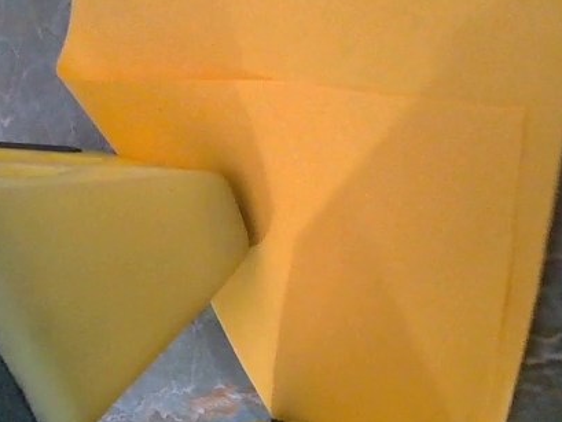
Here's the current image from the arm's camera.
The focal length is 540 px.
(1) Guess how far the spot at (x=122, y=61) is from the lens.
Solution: 101 mm or so.
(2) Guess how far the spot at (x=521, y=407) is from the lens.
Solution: 60 mm or so.
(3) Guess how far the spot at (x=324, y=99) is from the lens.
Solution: 68 mm or so.
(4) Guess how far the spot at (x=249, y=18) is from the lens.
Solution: 75 mm or so.
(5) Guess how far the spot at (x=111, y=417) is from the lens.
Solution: 151 mm or so.
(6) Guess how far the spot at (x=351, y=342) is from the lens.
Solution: 74 mm or so.
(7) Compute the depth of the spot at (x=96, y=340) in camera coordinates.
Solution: Its depth is about 68 mm.
